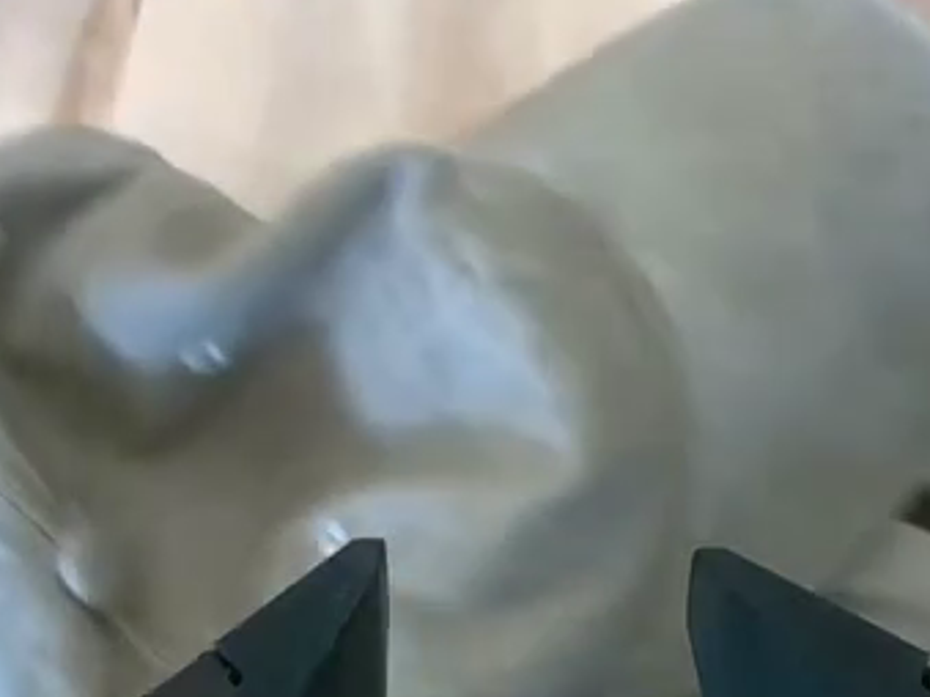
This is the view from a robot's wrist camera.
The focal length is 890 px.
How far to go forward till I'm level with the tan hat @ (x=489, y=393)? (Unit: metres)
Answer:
0.045 m along the approach axis.
